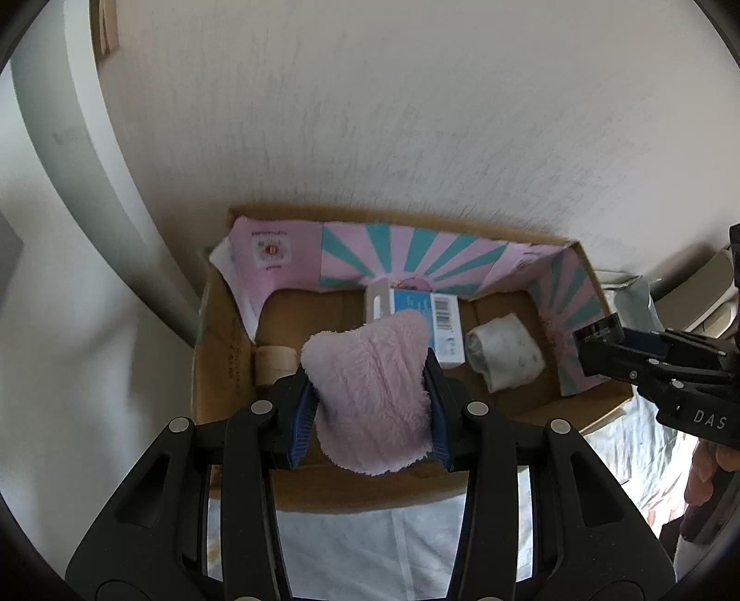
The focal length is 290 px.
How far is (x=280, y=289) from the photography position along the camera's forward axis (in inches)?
10.03

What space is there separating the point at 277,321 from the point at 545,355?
281 mm

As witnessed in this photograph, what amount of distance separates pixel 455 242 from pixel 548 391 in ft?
0.632

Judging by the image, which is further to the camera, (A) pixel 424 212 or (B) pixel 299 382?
(A) pixel 424 212

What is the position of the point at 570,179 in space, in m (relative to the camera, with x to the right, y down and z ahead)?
(0.176, -0.108, 0.183)

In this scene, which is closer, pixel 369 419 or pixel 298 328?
pixel 369 419

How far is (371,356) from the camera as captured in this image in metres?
0.102

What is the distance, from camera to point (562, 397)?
24.8 cm

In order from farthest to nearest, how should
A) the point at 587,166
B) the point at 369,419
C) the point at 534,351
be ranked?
the point at 534,351 → the point at 587,166 → the point at 369,419

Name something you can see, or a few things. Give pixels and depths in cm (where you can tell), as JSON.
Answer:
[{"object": "pale floral bedcover", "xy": [648, 444]}, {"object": "fluffy pink cloth", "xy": [374, 393], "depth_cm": 9.6}, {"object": "rolled white cloth", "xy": [503, 358], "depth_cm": 23.9}, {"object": "open cardboard box", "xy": [222, 370]}]

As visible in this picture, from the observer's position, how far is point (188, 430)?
64 mm

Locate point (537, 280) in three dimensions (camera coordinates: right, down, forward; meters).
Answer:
(0.193, -0.027, 0.285)

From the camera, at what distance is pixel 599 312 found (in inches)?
8.23

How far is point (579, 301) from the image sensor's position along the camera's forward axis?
0.768ft

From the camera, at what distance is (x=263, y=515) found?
0.043m

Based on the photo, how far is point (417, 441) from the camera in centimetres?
9.1

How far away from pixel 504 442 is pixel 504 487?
0.015m

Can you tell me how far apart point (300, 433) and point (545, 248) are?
0.271m
